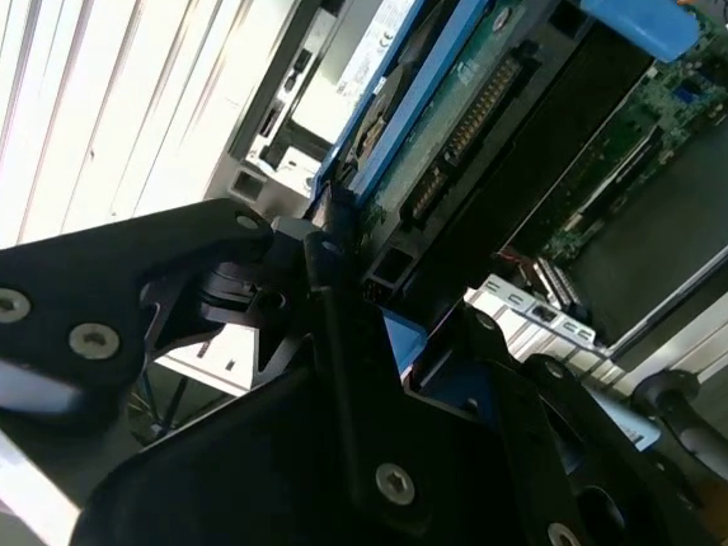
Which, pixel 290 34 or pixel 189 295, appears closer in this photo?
pixel 189 295

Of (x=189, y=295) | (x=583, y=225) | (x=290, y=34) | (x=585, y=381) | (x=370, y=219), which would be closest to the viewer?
(x=189, y=295)

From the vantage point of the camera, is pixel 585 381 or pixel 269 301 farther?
pixel 585 381

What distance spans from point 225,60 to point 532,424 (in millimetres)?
449

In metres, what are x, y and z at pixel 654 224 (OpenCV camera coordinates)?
(0.262, -0.044, 0.456)

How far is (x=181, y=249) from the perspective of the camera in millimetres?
94

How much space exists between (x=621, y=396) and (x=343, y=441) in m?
0.718

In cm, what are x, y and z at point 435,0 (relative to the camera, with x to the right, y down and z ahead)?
(2.4, -9.2, 16.7)

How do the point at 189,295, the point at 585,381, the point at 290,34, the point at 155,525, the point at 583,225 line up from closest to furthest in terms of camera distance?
the point at 155,525 < the point at 189,295 < the point at 290,34 < the point at 583,225 < the point at 585,381

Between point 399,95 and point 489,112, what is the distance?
65 millimetres

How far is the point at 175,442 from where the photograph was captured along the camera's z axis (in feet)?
0.214

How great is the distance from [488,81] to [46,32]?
488mm

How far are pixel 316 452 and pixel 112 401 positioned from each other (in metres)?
0.029

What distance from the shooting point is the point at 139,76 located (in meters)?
0.459

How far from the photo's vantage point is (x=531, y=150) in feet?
0.350

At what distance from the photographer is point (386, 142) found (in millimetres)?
148

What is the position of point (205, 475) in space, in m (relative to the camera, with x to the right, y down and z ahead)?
(-0.020, 0.025, 0.062)

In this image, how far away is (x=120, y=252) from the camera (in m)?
0.086

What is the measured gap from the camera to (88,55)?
1.469ft

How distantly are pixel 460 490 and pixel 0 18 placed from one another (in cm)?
55.5

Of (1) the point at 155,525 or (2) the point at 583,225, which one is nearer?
(1) the point at 155,525

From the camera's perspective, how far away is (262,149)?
12.70 inches

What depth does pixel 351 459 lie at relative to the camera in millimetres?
68
